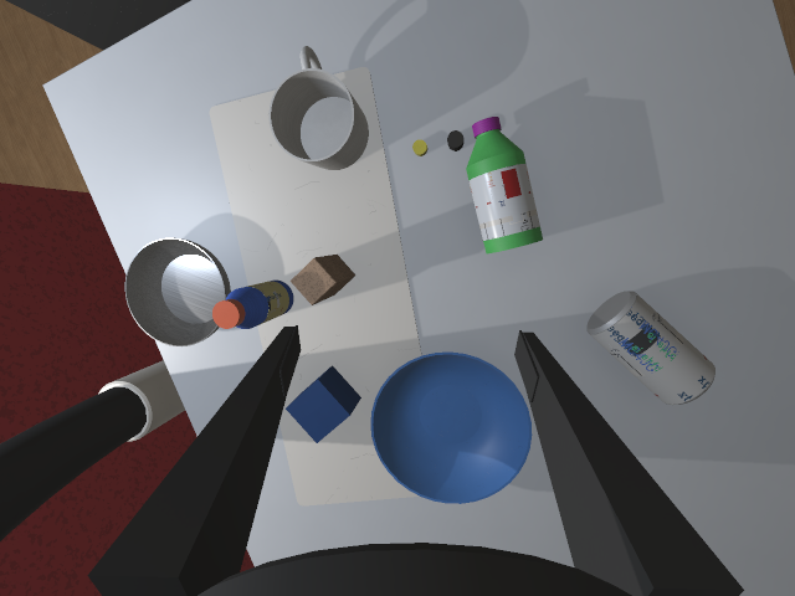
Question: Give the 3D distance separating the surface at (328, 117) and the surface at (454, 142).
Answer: 15.8 centimeters

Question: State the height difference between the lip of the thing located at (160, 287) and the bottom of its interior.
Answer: 3.9 centimeters

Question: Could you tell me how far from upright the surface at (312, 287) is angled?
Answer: 90°

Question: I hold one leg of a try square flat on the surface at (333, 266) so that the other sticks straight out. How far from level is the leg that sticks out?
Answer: 0°

